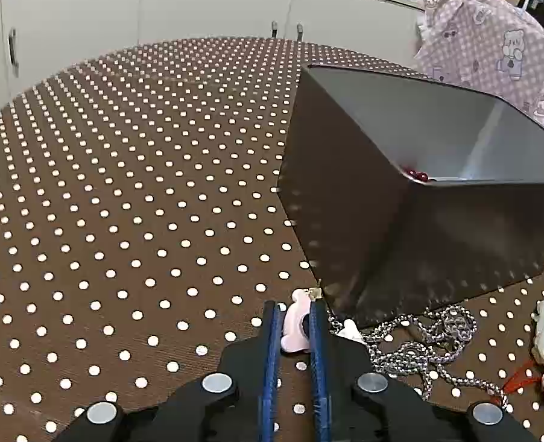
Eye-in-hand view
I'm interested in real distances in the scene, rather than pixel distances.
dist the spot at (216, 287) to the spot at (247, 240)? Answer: 3.0 cm
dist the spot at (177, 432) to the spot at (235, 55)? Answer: 36.1 cm
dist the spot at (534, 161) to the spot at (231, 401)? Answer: 20.3 cm
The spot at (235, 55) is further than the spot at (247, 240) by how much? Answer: 19.4 cm
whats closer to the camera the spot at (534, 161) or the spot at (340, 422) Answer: the spot at (340, 422)
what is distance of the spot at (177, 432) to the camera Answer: 6.2 cm
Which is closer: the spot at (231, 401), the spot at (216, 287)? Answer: the spot at (231, 401)
